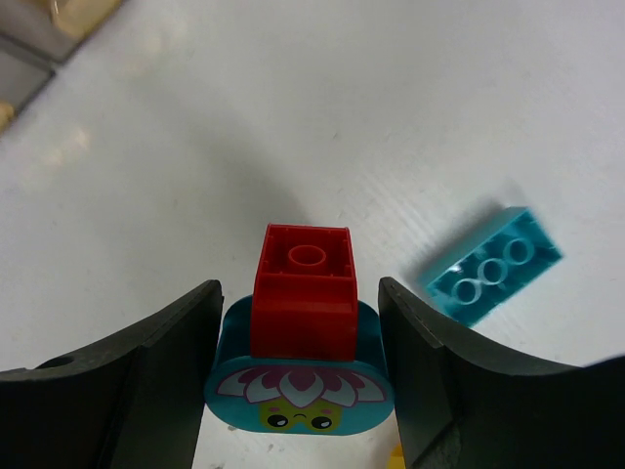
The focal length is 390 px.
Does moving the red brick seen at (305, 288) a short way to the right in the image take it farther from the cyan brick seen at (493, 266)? no
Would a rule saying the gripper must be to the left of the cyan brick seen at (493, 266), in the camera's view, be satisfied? yes
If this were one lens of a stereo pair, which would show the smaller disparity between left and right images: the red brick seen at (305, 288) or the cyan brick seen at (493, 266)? the cyan brick
